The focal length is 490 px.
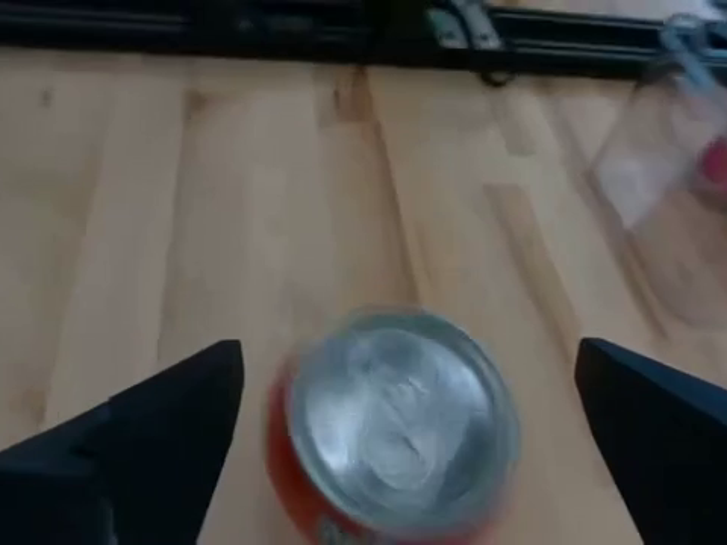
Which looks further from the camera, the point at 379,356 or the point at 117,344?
the point at 117,344

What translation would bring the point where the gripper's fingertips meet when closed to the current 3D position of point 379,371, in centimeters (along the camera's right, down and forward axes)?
(-0.4, 0.5, 1.4)

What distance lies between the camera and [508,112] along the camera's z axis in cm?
40.1

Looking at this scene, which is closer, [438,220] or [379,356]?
[379,356]

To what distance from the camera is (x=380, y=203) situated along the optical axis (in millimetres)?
323

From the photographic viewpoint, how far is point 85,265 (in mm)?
263

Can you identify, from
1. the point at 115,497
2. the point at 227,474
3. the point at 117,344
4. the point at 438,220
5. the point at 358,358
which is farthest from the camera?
the point at 438,220

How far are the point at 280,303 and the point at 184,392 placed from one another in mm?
190

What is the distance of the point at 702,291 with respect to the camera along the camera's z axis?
1.051ft

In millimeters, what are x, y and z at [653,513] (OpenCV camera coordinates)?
(48, 40, 81)

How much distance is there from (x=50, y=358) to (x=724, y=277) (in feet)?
1.323

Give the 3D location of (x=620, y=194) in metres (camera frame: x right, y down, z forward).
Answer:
(0.187, -0.057, 0.362)

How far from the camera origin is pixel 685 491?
0.074 m

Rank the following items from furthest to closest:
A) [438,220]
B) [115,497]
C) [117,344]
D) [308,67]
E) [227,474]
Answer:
[308,67] → [438,220] → [117,344] → [227,474] → [115,497]

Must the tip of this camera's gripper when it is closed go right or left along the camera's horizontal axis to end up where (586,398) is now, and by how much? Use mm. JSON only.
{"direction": "right", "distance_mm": 37}

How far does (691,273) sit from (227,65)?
36.4 centimetres

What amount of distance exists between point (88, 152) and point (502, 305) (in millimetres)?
274

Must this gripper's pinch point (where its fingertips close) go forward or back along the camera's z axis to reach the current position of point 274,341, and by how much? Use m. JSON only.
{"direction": "forward", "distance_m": 0.146}

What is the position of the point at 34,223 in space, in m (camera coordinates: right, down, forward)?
(-0.187, -0.028, 0.274)

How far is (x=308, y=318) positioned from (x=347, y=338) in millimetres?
141

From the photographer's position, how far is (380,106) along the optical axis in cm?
38.1

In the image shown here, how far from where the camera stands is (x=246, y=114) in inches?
13.90

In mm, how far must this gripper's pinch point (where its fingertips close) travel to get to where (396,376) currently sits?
16

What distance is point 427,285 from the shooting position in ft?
0.952

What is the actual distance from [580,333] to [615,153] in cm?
18.0

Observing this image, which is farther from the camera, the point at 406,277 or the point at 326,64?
the point at 326,64

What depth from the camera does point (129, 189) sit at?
29.8cm
